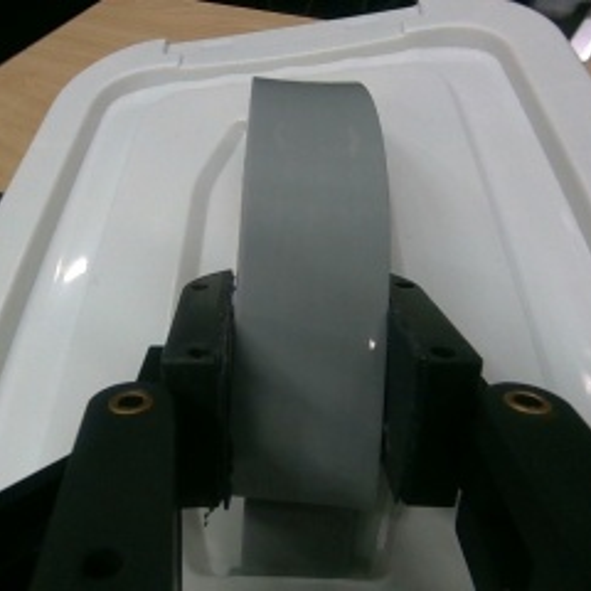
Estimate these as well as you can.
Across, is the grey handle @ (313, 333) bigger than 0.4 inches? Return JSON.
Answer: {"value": true}
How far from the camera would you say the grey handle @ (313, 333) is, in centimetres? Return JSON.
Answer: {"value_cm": 8.9}
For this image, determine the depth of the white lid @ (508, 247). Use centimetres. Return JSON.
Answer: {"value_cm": 13.6}
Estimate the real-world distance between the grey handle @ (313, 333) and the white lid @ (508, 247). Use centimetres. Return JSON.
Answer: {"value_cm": 7.5}
